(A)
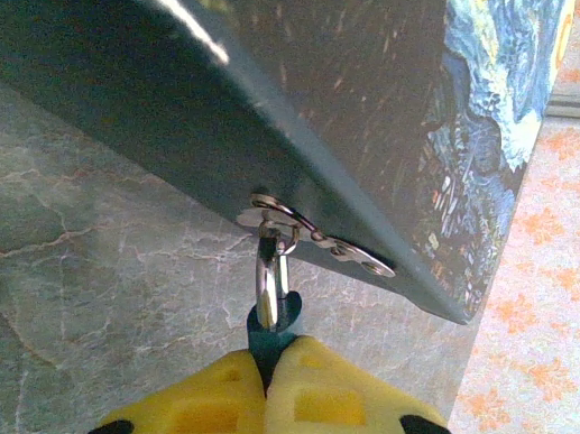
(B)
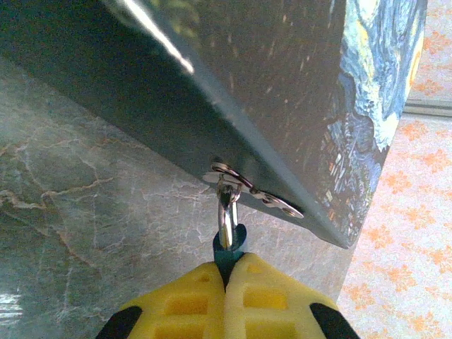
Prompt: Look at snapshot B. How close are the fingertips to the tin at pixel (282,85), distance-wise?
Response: 0.065 m

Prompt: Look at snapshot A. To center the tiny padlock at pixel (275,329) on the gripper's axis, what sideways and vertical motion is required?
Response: right by 0.002 m, up by 0.012 m

